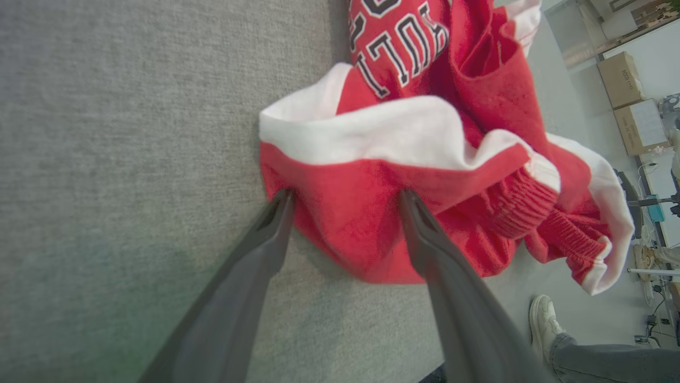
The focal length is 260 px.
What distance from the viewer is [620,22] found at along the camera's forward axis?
2896 mm

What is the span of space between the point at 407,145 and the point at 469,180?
1.03 inches

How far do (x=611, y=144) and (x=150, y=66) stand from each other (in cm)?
347.9

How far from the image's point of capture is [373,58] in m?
0.105

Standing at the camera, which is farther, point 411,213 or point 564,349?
point 564,349

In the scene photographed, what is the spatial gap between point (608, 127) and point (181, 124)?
11.828 ft

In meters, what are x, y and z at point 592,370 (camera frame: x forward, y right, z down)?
(0.648, 0.684, 0.505)

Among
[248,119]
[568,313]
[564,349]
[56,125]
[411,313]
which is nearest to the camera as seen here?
[56,125]

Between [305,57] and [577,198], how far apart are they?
7.49 inches

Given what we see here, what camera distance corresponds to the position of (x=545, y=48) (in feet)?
1.229

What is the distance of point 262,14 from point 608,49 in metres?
4.659

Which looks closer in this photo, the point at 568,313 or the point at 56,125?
the point at 56,125

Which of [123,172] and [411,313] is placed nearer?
[123,172]

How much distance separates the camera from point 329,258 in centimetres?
11.5

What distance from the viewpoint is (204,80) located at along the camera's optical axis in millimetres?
96

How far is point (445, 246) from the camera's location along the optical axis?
7.6cm

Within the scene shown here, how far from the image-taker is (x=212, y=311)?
0.060 metres

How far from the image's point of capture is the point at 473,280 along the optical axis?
67mm

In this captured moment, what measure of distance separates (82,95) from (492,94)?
14.8cm

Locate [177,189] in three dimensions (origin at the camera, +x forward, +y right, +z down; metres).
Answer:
(0.087, -0.054, 0.002)

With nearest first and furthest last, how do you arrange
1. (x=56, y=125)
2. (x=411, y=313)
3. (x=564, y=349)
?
1. (x=56, y=125)
2. (x=411, y=313)
3. (x=564, y=349)

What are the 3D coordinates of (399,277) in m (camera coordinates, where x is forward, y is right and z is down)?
(0.120, 0.028, 0.044)

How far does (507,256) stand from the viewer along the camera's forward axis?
6.37 inches
